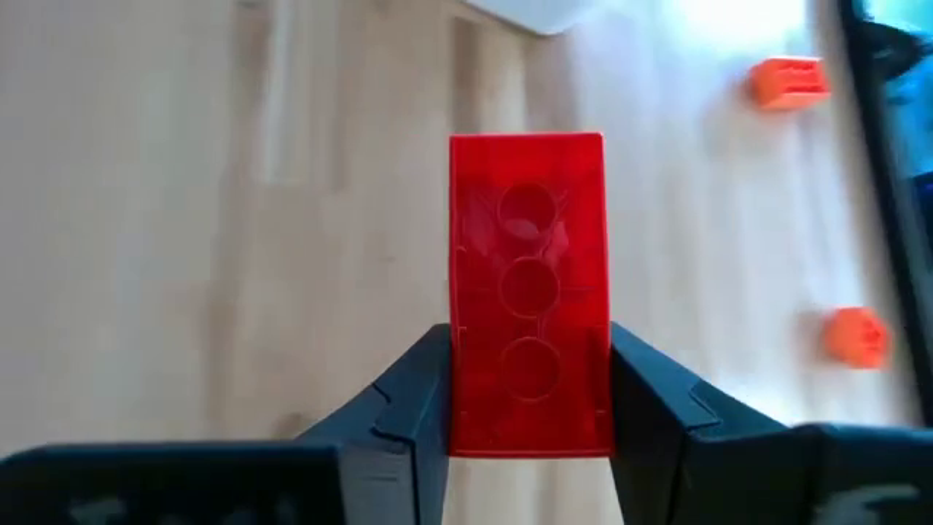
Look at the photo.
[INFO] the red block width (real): 31 millimeters
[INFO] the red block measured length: 64 millimeters
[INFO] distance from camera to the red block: 93 millimeters
